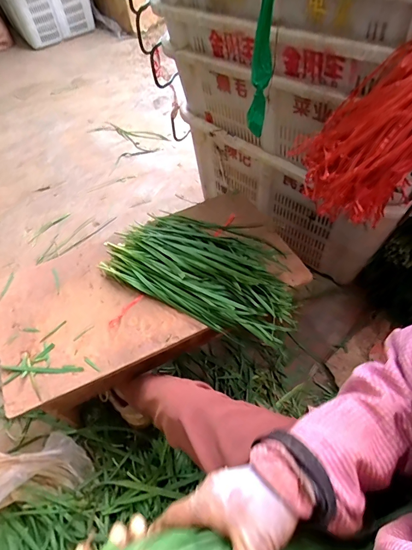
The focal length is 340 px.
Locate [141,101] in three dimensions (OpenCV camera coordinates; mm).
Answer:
(-271, -731, 1420)

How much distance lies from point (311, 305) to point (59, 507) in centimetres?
72.7

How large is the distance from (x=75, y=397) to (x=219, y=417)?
1.179 feet

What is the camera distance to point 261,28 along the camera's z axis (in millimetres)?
472

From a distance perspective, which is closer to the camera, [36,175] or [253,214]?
[253,214]

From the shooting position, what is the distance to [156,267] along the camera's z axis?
24.73 inches

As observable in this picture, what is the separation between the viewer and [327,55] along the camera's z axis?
0.530m

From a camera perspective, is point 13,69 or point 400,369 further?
point 13,69

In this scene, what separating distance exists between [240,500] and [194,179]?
1064 mm

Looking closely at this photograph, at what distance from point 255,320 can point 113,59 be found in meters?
1.560

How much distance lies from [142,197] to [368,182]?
0.814 meters

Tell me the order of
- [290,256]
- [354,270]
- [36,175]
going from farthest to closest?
[36,175]
[354,270]
[290,256]

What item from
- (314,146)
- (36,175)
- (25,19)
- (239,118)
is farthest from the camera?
(25,19)

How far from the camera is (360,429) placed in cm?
29.3

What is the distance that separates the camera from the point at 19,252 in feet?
3.446

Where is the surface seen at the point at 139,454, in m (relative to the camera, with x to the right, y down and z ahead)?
(-0.140, 0.378, 0.708)

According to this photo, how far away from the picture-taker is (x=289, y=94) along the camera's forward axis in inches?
24.88

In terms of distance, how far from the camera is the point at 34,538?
0.625 metres

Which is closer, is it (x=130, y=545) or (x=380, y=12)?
(x=130, y=545)

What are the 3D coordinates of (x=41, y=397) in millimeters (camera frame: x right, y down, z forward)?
(-266, 198, 543)

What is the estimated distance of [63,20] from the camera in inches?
62.58

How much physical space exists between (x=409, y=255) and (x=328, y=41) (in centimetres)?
51.2

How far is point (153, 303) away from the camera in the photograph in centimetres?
63.3
